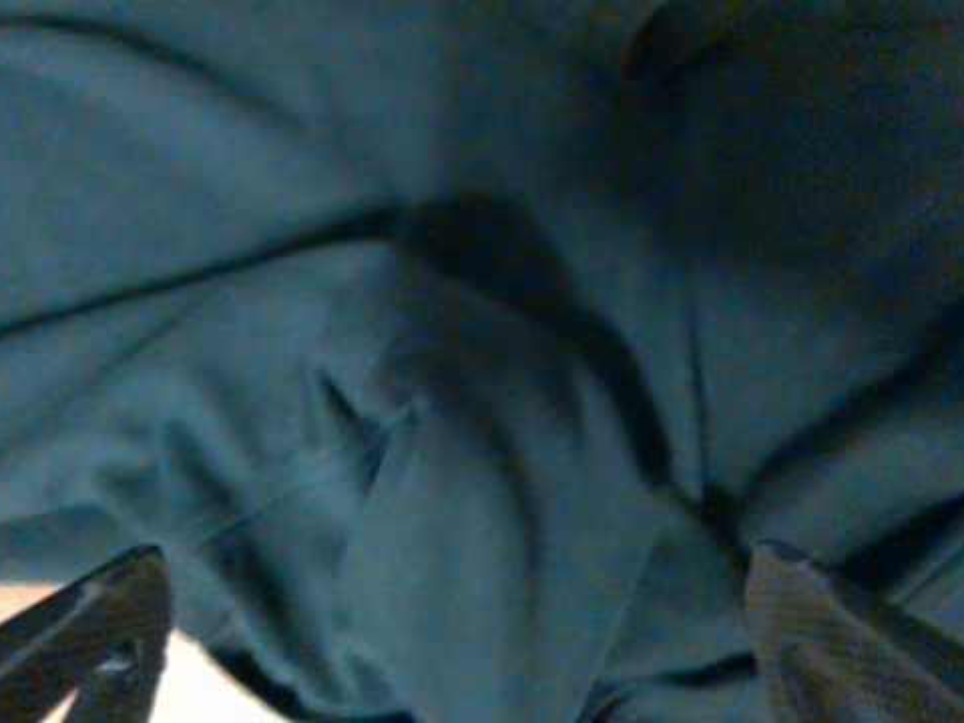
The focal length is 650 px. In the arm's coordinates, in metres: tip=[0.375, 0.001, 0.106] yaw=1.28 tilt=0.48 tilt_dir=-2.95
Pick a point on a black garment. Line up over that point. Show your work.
Black garment: at (376, 304)
Where the gripper would land: (538, 467)
Error right in the image ≈ -0.049 m
Error up in the image ≈ 0.050 m
Image right, in the arm's axes = (cos(yaw), sin(yaw)) = (cos(1.28), sin(1.28)) = (0.287, 0.958)
Image up, in the arm's axes = (-sin(yaw), cos(yaw)) = (-0.958, 0.287)
Move = error right * image right + error up * image up = -0.049 * (0.287, 0.958) + 0.050 * (-0.958, 0.287) = (-0.062, -0.033) m
Target = tip + move = (0.375, 0.001) + (-0.062, -0.033) = (0.313, -0.032) m
Distance to move = sqrt((-0.062)^2 + (-0.033)^2) = 0.070 m
Lined up to begin with (within 0.02 m)? 0.070 >= 0.02, so no
